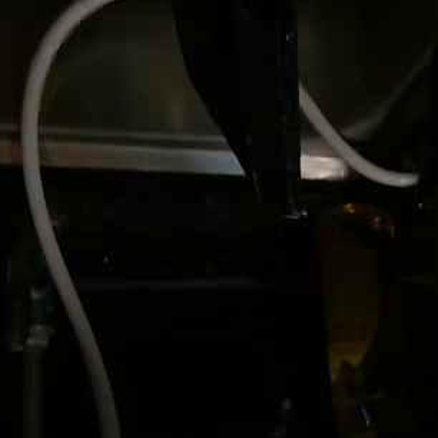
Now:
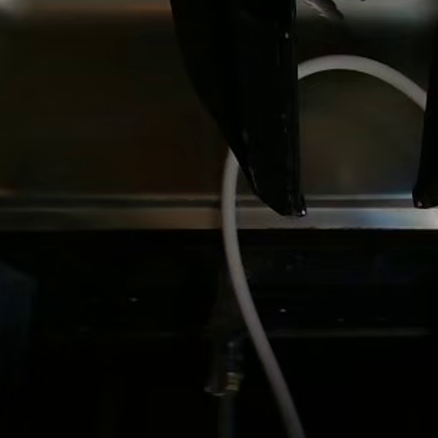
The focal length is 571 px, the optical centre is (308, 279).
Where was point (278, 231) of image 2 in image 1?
[93, 171]
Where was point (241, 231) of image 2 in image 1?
[46, 168]
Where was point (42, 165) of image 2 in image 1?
out of view
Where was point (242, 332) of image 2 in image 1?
[48, 281]
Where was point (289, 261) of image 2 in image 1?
[108, 205]
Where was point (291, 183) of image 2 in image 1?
on the gripper
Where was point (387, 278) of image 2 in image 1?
[218, 227]
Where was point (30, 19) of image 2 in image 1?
out of view
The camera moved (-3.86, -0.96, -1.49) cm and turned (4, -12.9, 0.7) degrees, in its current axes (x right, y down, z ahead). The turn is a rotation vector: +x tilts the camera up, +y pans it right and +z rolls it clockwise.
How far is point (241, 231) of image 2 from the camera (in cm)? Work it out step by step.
In image 1: (46, 168)
Lens distortion: small
With the camera's turn undone = (46, 168) rotated by (-4, 12.9, -0.7) degrees = (190, 218)
Disparity in x = 190 - 241 = -51 px
Pixels from centre = 190 - 308 = -118 px
Depth = (focal length × move right - pixels from centre × move ahead) / disparity = (571 × (-3.86) - (-118) × (-1.49)) / (-51) = (-2204.06 - 175.82) / (-51) = -2379.88 / (-51) = 46.7 cm
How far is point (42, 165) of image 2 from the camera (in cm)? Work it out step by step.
In image 1: out of view, so can't triangulate
Estimated depth ≈ 45.0 cm
